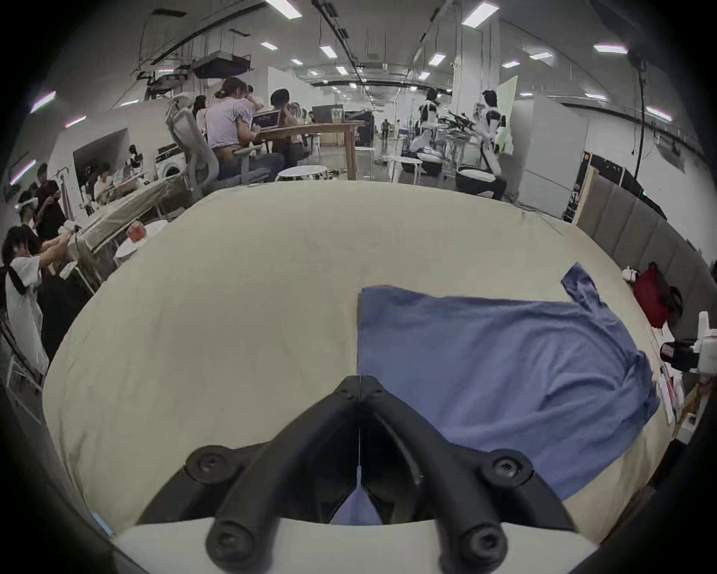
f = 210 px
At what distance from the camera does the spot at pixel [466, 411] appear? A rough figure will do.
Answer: 18cm
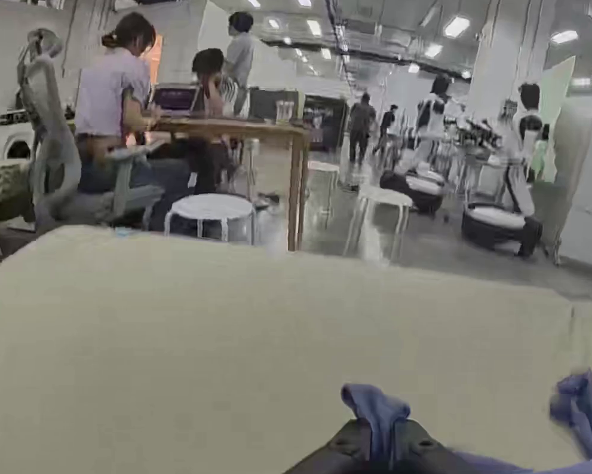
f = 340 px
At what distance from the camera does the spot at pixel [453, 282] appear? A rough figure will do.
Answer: 75cm
